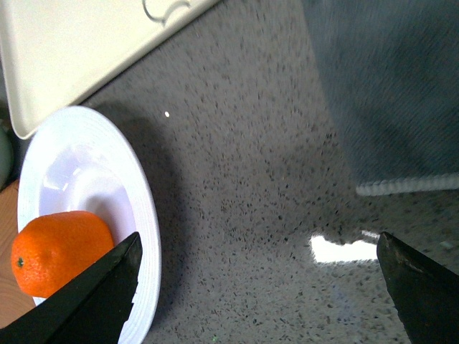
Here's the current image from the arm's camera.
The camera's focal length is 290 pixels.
What's the offset between my fingertips and the orange, per axis of my own frame?
A. right 14 cm, then down 8 cm, then forward 8 cm B. right 14 cm, then up 8 cm, then forward 8 cm C. left 14 cm, then up 8 cm, then forward 8 cm D. left 14 cm, then down 8 cm, then forward 8 cm
Answer: D
In the gripper frame, how far must I translate up or down so I'm aligned with the grey cloth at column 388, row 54?
A. down 5 cm B. up 5 cm
Answer: B
Estimate the sideways and vertical offset of the wooden board at column 16, row 304 from the gripper's line of sight.
A. right 29 cm, then down 26 cm B. left 29 cm, then down 26 cm C. right 29 cm, then up 26 cm D. left 29 cm, then up 26 cm
Answer: B
Still short of the plate at column 82, row 166 after the jaws advance 20 cm straight ahead?
A. No B. Yes
Answer: A
